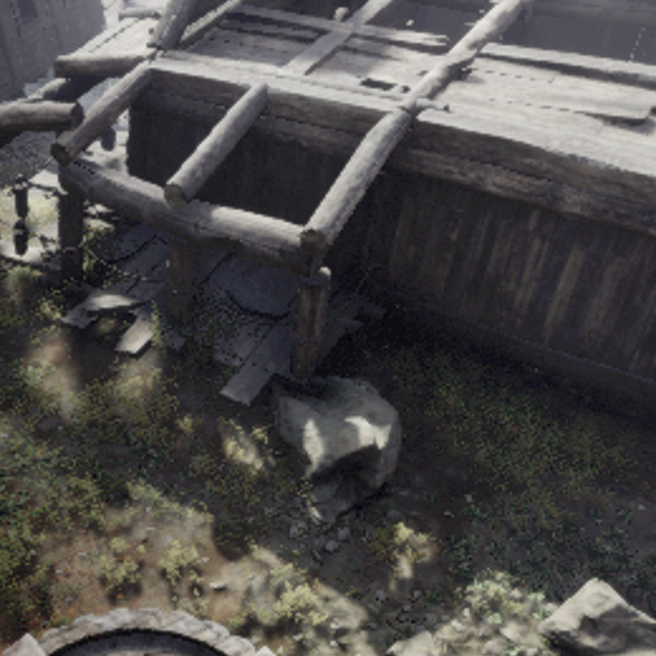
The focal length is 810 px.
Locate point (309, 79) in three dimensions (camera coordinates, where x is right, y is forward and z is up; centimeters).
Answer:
(-42, 1282, 374)

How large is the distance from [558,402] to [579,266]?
211 centimetres

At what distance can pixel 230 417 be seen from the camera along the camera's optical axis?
1209cm

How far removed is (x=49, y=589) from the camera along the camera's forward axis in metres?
9.69

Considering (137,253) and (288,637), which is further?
(137,253)

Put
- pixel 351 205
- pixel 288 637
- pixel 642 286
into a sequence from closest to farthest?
1. pixel 288 637
2. pixel 351 205
3. pixel 642 286

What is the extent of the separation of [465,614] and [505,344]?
4505 mm

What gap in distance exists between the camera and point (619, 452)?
12063 millimetres

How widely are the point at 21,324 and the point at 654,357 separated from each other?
31.5 ft

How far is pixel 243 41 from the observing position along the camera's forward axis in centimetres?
1448

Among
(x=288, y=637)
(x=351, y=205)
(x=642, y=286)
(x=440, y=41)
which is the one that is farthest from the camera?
(x=440, y=41)

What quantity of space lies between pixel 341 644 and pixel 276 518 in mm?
1945

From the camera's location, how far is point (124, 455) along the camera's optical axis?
11532 mm

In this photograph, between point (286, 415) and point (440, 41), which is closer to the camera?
point (286, 415)

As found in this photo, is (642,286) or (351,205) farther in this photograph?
(642,286)

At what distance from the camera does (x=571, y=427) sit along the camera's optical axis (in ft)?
41.1

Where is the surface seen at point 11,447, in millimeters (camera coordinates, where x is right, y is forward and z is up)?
(-4724, 11245, -1794)

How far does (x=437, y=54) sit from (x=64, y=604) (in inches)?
400

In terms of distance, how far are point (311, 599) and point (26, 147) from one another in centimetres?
1508

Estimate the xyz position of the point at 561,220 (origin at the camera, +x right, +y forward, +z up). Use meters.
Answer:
(2.93, 11.83, 1.37)

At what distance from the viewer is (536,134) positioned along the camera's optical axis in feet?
38.3

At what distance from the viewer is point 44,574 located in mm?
9795

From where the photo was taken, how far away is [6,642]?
909 cm
